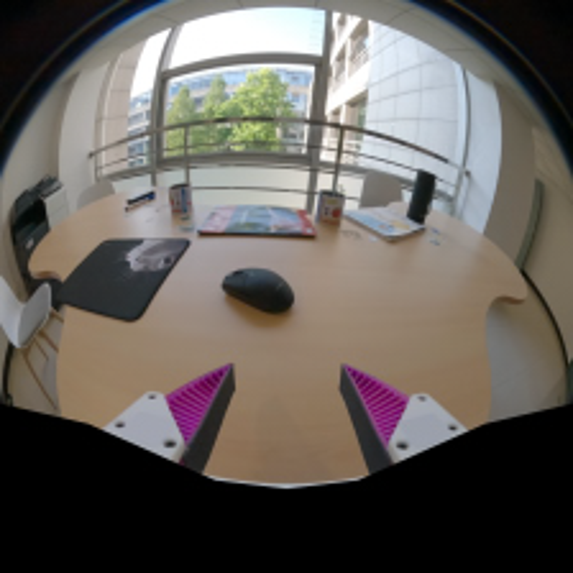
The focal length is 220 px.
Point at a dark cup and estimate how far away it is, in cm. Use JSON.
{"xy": [425, 185], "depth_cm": 65.0}
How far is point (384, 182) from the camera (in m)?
1.354
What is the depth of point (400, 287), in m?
0.385
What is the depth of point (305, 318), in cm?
30.9
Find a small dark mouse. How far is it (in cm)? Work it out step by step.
Location: (264, 290)
Edge pixels: (250, 305), (268, 270)
Span in pixels = √((268 − 250)² + (305 − 270)²) = 39 px
Physical span ≈ 5.4 cm
Depth = focal length × physical span ÷ span in pixels = 220 × 5.4 ÷ 39 = 30.5 cm
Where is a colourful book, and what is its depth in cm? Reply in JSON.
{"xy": [228, 218], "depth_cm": 55.7}
